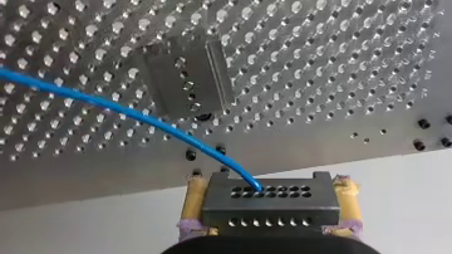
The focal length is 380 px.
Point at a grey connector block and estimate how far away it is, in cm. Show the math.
Pixel: (182, 66)
Endpoints: (173, 38), (196, 115)
Size in the image = √((196 − 173)² + (115 − 38)²) = 80 px
Real size ≈ 4.4 cm
Distance from the camera = focal length × real size / size in the image = 380 × 4.4 / 80 = 20.9 cm
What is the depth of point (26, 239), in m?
0.431
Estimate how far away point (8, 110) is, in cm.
32.1
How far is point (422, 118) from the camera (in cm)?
39.2
